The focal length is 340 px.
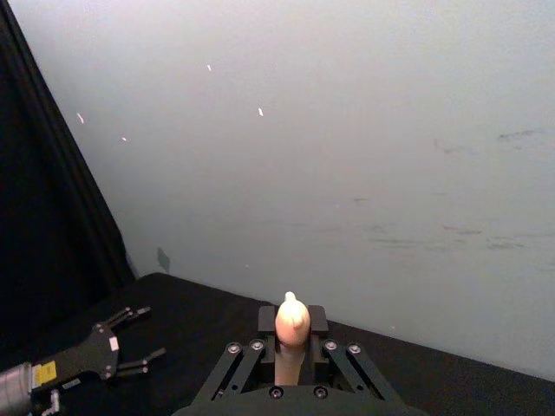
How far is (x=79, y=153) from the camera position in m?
0.950

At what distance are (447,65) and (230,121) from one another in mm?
321

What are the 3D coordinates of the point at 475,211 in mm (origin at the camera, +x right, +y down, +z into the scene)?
(215, 3, 365)

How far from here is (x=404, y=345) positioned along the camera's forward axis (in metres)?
0.478

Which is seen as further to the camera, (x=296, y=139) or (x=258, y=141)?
(x=258, y=141)

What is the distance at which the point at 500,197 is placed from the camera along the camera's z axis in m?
0.345

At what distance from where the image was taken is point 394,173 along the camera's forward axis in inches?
16.02

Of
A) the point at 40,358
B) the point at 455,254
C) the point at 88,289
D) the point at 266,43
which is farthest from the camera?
the point at 88,289

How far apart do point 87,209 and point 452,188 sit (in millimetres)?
946

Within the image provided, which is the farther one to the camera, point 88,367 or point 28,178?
point 28,178

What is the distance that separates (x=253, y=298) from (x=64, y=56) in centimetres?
71.3

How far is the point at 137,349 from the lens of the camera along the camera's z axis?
25.24 inches

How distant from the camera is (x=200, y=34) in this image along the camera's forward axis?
1.671 feet

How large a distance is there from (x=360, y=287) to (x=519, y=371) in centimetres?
21.0

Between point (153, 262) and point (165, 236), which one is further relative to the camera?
point (153, 262)

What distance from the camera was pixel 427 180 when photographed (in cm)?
38.5

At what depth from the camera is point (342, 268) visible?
518mm

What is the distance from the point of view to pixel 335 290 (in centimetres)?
54.7

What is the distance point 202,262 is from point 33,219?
0.508 metres

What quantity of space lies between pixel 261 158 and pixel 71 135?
0.693 meters

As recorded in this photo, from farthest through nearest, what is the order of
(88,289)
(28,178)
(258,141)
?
1. (88,289)
2. (28,178)
3. (258,141)

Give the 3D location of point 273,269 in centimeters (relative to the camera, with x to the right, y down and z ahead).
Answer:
(-0.4, 11.3, 62.6)

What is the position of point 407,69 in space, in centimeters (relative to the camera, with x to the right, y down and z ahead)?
(13.6, -14.4, 35.2)
